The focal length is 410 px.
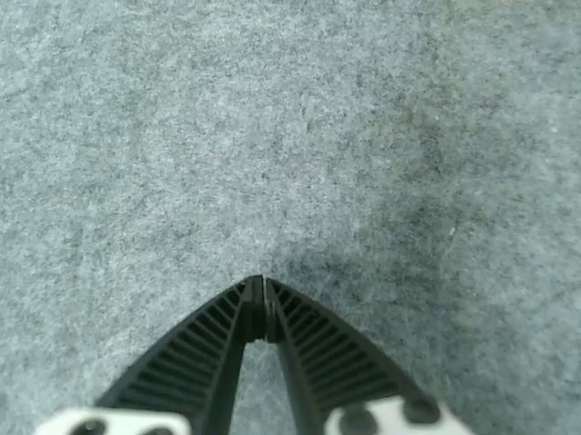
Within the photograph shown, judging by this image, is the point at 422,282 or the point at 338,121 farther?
the point at 338,121

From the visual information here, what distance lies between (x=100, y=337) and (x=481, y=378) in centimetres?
13.8

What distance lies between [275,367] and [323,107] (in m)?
0.11

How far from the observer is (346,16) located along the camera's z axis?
0.19 meters

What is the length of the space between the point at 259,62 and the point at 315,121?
0.128 ft

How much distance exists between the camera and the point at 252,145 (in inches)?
6.78

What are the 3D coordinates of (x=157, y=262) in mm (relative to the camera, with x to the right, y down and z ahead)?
(-51, 17, 160)

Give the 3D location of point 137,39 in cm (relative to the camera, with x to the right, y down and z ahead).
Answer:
(-7.0, -8.3, 19.0)

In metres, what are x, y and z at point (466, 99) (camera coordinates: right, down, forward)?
(0.074, -0.050, 0.173)

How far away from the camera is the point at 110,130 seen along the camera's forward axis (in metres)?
0.18

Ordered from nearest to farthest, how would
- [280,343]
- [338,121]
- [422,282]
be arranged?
[280,343]
[422,282]
[338,121]

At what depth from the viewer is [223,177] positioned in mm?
169

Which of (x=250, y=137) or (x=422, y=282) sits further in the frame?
(x=250, y=137)

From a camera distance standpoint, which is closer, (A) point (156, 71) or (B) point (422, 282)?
(B) point (422, 282)

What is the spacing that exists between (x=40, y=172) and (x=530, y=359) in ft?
0.67

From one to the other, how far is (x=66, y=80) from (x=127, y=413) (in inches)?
6.51

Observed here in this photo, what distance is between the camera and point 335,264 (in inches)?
6.16

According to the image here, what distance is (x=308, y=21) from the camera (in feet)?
0.62

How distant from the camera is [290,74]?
18.1 cm

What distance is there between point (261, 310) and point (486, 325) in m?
0.08

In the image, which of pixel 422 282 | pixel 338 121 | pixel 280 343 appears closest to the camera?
pixel 280 343

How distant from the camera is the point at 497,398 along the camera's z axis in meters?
0.14

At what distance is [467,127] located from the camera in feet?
0.56
